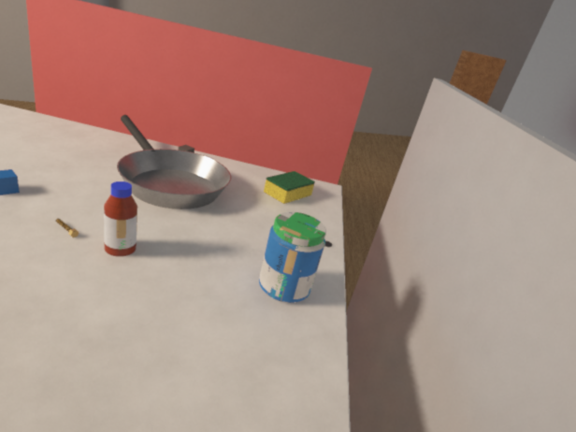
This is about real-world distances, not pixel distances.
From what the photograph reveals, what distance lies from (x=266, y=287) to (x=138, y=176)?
17.59 inches

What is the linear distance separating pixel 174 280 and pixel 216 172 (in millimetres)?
385

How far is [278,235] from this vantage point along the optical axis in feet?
1.850

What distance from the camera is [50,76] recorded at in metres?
1.249

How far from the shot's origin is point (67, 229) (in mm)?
632

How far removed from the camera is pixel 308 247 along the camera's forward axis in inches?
22.02

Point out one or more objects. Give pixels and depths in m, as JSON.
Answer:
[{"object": "bottle", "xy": [120, 221], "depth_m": 0.583}, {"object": "jar", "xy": [292, 256], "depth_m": 0.559}, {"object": "block", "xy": [5, 181], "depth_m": 0.685}, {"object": "sponge", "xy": [288, 186], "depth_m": 0.904}]

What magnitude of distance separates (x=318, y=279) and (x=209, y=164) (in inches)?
16.61

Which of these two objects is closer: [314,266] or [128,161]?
[314,266]

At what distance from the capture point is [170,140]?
130.4 centimetres

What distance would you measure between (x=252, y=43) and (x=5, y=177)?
749 mm

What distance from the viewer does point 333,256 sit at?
75.3 cm

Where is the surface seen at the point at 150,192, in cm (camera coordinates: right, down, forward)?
(-26.4, -4.6, 74.1)

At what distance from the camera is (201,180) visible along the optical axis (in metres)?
0.919

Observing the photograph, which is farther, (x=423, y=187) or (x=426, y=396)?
(x=423, y=187)

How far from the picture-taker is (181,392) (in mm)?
432

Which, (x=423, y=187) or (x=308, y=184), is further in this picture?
(x=308, y=184)

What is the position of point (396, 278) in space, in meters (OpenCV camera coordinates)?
(0.235, 0.136, 0.863)
